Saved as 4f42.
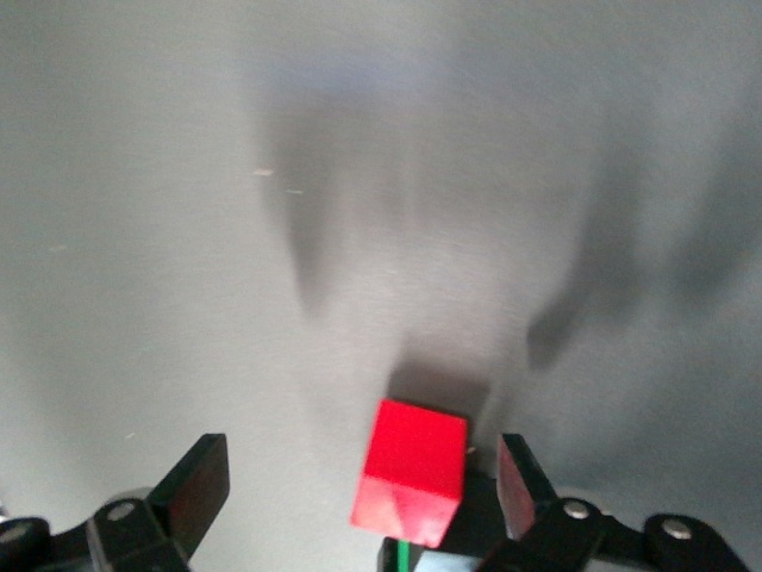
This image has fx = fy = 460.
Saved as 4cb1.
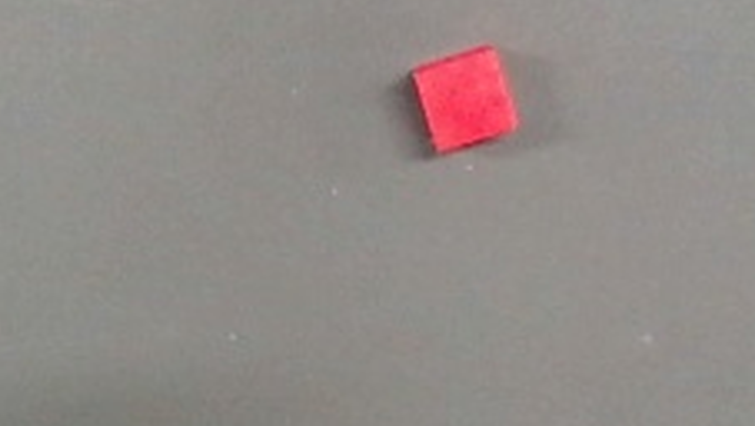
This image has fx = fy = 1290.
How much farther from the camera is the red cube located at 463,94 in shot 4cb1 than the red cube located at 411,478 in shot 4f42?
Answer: 41.4 centimeters.
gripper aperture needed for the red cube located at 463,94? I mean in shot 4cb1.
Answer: 4.4 centimeters.
